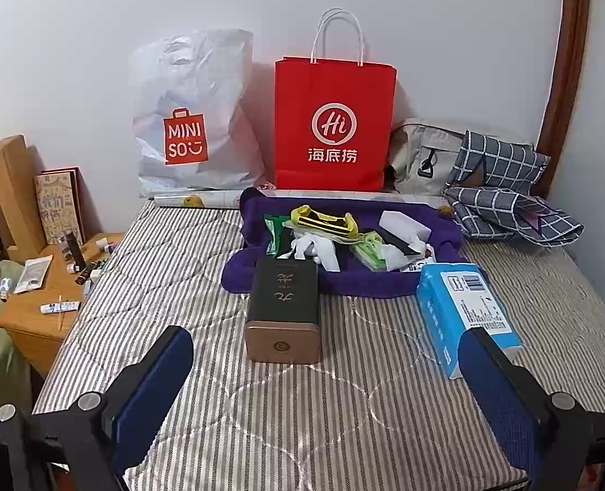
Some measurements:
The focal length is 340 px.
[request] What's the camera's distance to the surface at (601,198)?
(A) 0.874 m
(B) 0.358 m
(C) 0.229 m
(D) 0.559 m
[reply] (D)
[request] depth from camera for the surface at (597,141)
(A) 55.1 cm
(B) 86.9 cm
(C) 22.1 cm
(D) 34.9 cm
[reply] (A)
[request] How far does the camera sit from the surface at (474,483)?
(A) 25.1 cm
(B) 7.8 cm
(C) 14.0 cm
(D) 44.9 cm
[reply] (A)
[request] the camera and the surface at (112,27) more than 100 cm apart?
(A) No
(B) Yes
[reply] (A)
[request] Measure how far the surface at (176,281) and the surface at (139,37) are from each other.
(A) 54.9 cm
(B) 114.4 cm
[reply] (A)
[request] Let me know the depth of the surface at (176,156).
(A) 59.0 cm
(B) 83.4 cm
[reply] (A)
